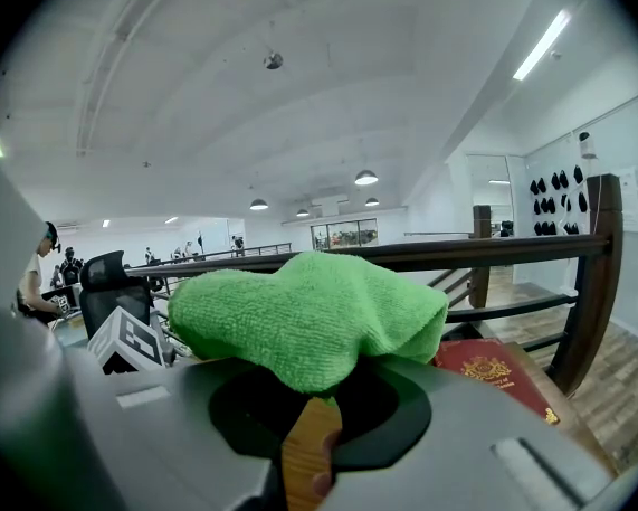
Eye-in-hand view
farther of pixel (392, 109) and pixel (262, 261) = Pixel (392, 109).
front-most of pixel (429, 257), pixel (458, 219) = Pixel (429, 257).
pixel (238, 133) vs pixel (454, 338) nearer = Pixel (454, 338).
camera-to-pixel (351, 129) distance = 3.2 meters.
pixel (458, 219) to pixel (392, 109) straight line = 2.4 meters.
